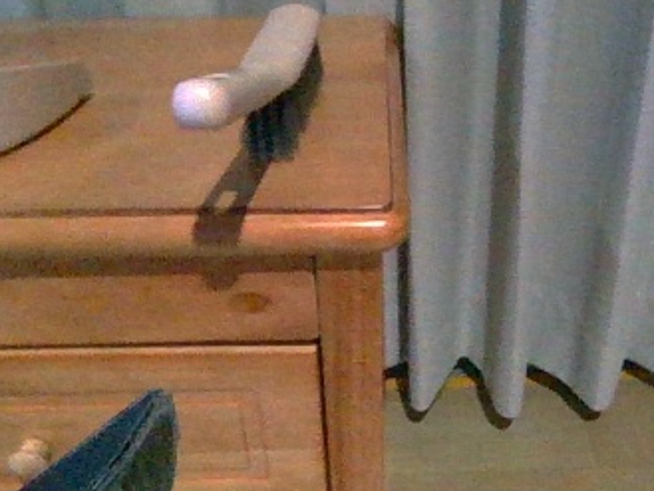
Query: what is distance of the surface at (450, 116) to the camera
(Unit: millimeters)
Result: 835
Query: Which one is closer to the lens, the surface at (32, 144) or the surface at (653, 366), in this image?
Result: surface at (32, 144)
Query: Quick one: depth of the surface at (303, 50) in millimeters?
Result: 520
